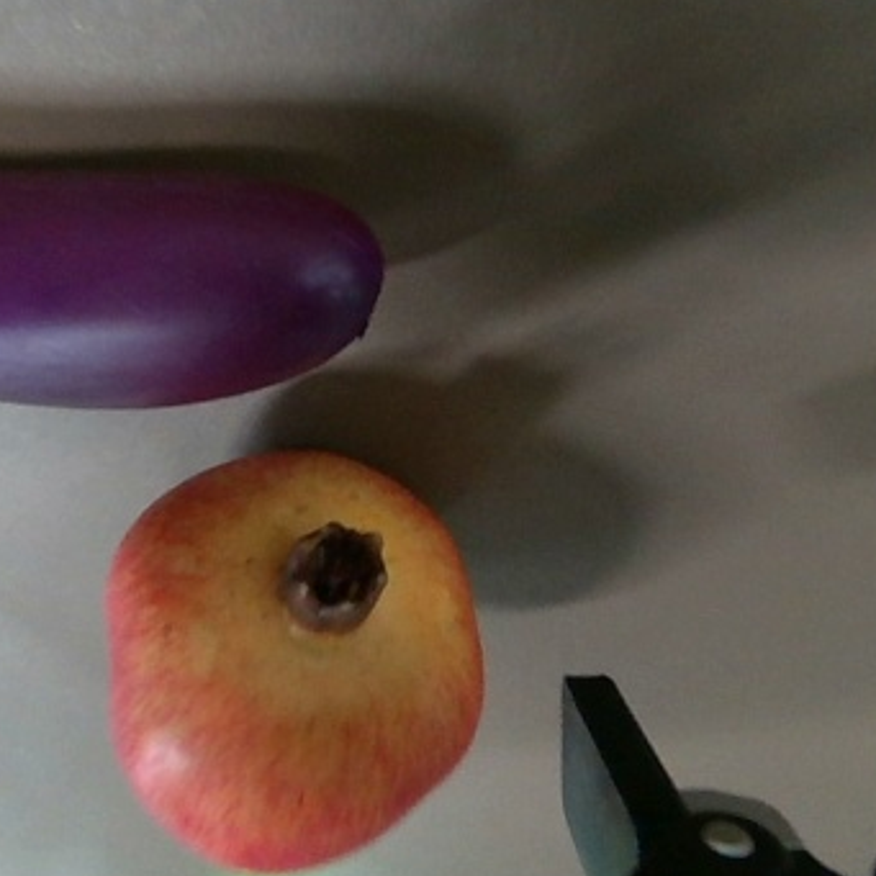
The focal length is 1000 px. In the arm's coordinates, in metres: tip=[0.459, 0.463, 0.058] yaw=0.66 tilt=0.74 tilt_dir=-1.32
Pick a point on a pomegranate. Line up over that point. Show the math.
Pomegranate: at (296, 656)
Where the gripper would land: (269, 699)
Offset right in the picture: about 0.002 m
Offset up in the picture: about 0.003 m
Picture right, in the arm's axes = (cos(yaw), sin(yaw)) = (cos(0.66), sin(0.66)) = (0.790, 0.613)
Picture up, in the arm's axes = (-sin(yaw), cos(yaw)) = (-0.613, 0.790)
Move = offset right * picture right + offset up * picture up = 0.002 * (0.790, 0.613) + 0.003 * (-0.613, 0.790) = (0.000, 0.004) m
Target = tip + move = (0.459, 0.463) + (0.000, 0.004) = (0.459, 0.467) m
Length of the move = sqrt(0.000^2 + 0.004^2) = 0.004 m
Already lined up (within 0.02 m)? 0.004 < 0.02, so yes
